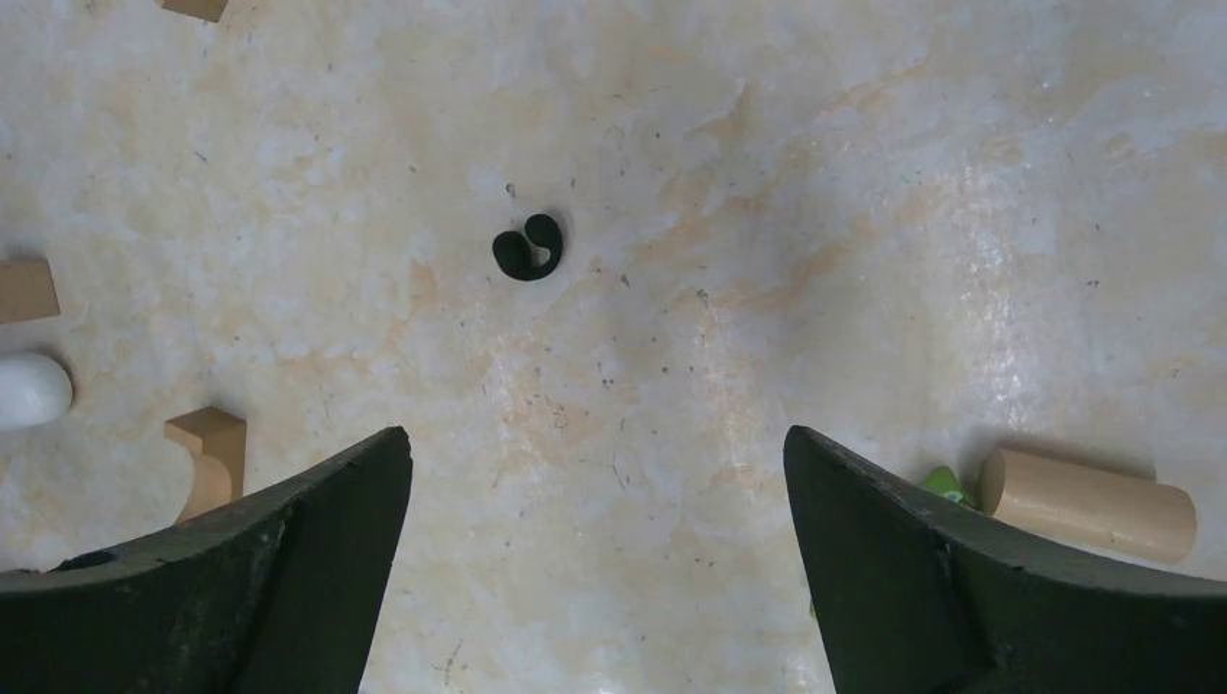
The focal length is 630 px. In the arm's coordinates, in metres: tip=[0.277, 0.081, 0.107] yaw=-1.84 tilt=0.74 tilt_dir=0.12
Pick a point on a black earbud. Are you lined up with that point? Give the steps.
Black earbud: pixel (512, 252)
Going straight down, the gripper lands at: (683, 361)
Offset right in the image ≈ -0.063 m
Offset up in the image ≈ 0.040 m
Image right, in the arm's axes = (cos(yaw), sin(yaw)) = (cos(-1.84), sin(-1.84)) = (-0.266, -0.964)
Image up, in the arm's axes = (-sin(yaw), cos(yaw)) = (0.964, -0.266)
Move = offset right * image right + offset up * image up = -0.063 * (-0.266, -0.964) + 0.040 * (0.964, -0.266) = (0.055, 0.050) m
Target = tip + move = (0.277, 0.081) + (0.055, 0.050) = (0.332, 0.131) m
Length of the move = sqrt(0.055^2 + 0.050^2) = 0.074 m
Lined up (within 0.02 m)? 0.074 >= 0.02, so no
